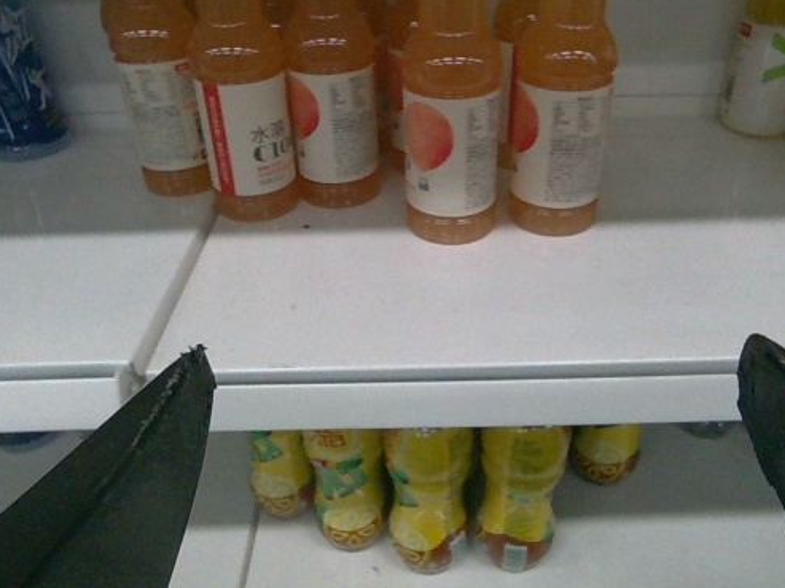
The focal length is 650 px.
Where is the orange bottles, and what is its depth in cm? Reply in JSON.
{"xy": [449, 91], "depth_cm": 38.2}
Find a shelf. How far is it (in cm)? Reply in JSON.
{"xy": [526, 297], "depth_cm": 38.7}
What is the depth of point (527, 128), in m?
0.411
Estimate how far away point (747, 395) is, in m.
0.099
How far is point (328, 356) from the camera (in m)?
0.343
